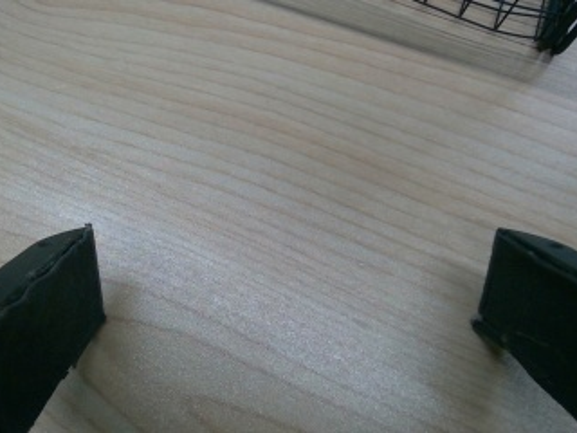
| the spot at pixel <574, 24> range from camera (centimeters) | 14.3 |
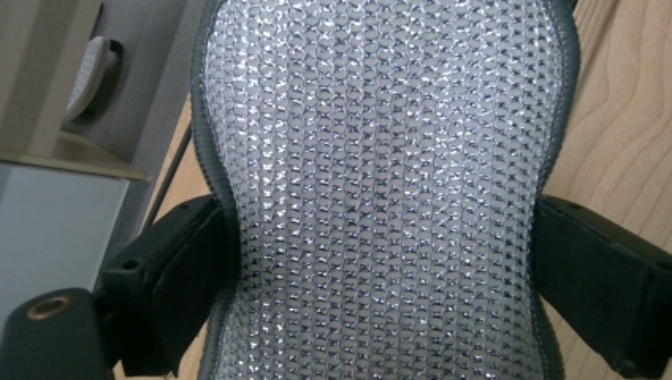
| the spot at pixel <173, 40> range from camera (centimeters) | 143.5 |
